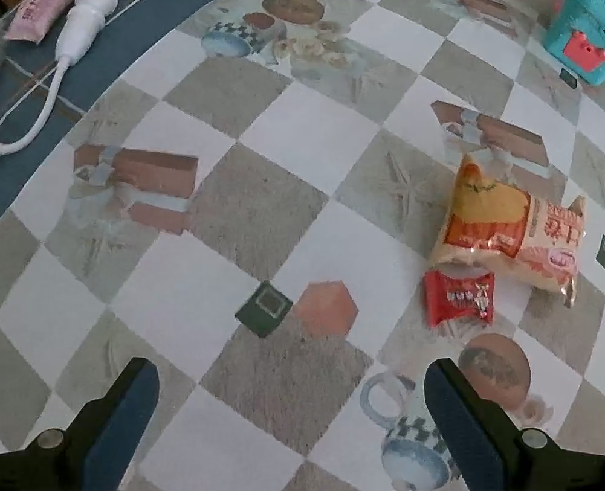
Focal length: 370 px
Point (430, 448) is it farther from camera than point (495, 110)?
No.
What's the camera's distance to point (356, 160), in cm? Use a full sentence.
Seen from the camera, point (356, 160) lies at a depth of 21.7 centimeters.
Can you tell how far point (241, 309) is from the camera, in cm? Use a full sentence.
The range from the camera to point (241, 309) is 18.7 centimeters.
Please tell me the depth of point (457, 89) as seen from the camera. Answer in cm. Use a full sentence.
From the viewpoint of this photo, point (457, 89) is 23.9 centimeters away.
